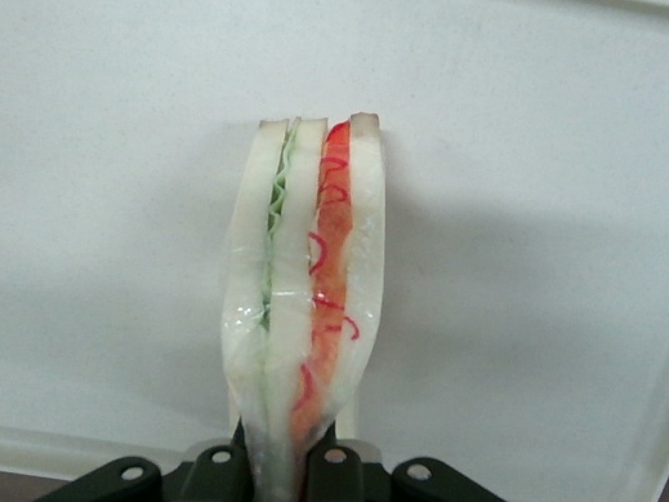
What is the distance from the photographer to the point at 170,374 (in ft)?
0.82

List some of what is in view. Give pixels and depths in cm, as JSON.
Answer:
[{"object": "sandwich", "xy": [306, 328], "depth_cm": 13.1}, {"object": "tray", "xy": [558, 199], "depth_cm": 22.5}]

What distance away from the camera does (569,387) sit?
0.25 meters

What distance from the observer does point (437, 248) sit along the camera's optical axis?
0.758ft

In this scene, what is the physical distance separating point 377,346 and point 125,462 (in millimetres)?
151

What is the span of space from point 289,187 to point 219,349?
0.396 ft

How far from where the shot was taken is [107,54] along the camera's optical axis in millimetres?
208

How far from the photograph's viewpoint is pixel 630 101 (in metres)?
0.21

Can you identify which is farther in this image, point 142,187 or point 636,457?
point 636,457

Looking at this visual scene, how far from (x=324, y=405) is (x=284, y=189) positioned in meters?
0.07

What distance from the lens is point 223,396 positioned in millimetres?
253

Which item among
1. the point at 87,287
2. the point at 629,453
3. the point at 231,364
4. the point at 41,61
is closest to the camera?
the point at 231,364

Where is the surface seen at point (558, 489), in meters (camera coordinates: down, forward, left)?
(0.129, 0.268, -0.121)

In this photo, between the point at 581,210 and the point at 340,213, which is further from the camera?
the point at 581,210

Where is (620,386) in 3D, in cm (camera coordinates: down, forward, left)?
(6.8, 25.1, -14.5)

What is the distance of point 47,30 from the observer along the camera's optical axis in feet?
0.67

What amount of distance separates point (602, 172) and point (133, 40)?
20.9 centimetres

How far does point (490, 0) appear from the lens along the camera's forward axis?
203 millimetres
